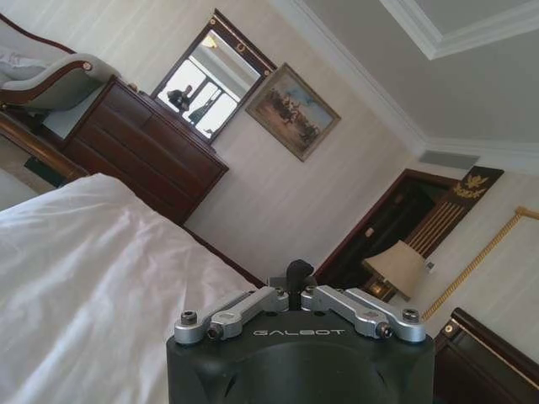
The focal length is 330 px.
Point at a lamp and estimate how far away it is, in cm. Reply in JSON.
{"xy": [403, 268], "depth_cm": 234.1}
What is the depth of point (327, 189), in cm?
351.0
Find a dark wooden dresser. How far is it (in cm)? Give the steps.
Location: (139, 147)
Opposite edges: (88, 112), (203, 198)
Size in pixels = sqrt((203 - 88)^2 + (198 - 112)^2) = 144 px
Physical size ≈ 108.3 cm
Distance = focal length * physical size / size in pixels = 330 * 108.3 / 144 = 248.2 cm
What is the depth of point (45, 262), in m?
0.669
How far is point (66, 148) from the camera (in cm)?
251.8
